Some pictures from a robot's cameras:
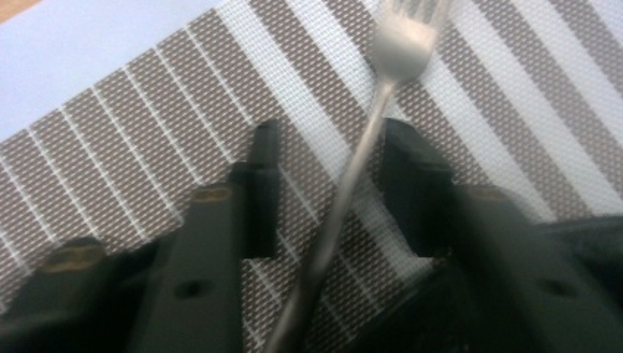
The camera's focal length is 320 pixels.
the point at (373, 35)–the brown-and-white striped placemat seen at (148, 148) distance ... 8.2 cm
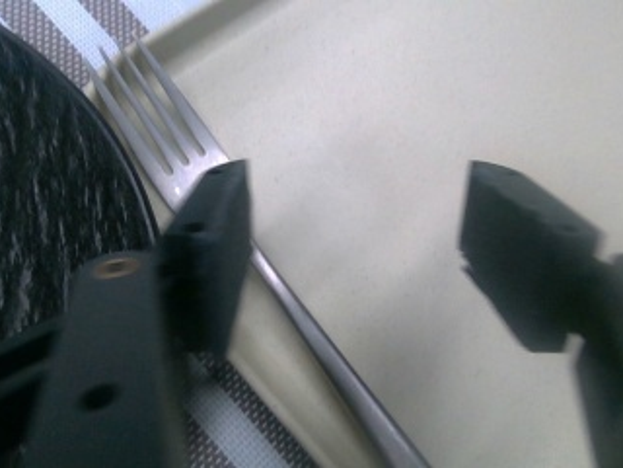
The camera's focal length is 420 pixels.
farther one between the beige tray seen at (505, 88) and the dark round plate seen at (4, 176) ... the beige tray
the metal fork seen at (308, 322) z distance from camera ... 13.1 cm
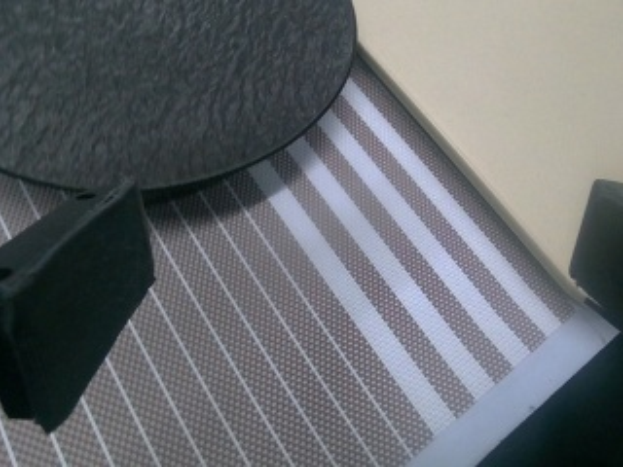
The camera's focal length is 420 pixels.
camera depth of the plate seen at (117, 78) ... 21.0 cm
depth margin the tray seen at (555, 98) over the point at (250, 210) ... 4.5 cm
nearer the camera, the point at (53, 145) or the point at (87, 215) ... the point at (87, 215)
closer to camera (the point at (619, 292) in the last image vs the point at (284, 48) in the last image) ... the point at (619, 292) in the last image
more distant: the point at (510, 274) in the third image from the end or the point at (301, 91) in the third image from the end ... the point at (301, 91) in the third image from the end
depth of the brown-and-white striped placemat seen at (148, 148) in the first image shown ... 10.3 cm
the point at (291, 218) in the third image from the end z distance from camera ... 10.2 cm
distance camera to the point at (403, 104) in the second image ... 15.4 cm
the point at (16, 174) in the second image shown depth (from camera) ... 11.9 cm
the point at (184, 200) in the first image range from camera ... 10.2 cm
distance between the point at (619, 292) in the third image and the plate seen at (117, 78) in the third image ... 22.0 cm
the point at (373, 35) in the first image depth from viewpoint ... 10.5 cm
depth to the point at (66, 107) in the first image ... 10.3 cm
